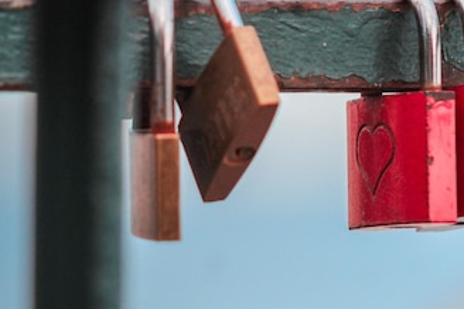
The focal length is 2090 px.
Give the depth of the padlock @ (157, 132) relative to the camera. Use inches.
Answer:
20.8
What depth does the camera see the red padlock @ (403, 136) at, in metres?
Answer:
0.556
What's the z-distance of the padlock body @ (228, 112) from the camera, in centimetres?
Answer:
51.7
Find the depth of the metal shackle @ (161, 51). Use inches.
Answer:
20.5
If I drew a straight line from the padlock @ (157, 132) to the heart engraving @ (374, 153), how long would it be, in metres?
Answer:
0.067
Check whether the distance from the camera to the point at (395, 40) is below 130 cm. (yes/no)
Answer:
Yes
